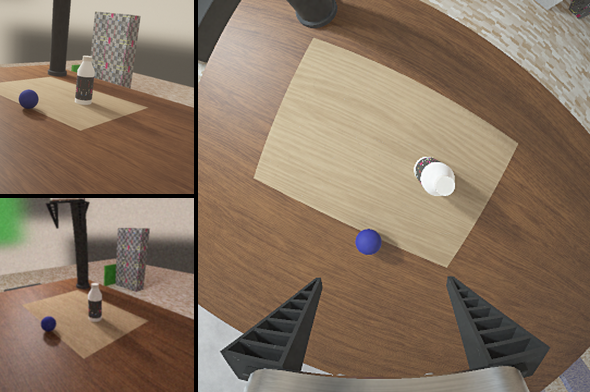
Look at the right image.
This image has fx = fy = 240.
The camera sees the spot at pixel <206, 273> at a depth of fifty-six centimetres.
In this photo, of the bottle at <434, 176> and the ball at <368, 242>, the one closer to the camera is the bottle.
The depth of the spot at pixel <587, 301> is sixty-six centimetres.
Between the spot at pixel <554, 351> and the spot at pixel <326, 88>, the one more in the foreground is the spot at pixel <326, 88>.
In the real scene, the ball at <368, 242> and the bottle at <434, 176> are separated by twenty centimetres, point to point.
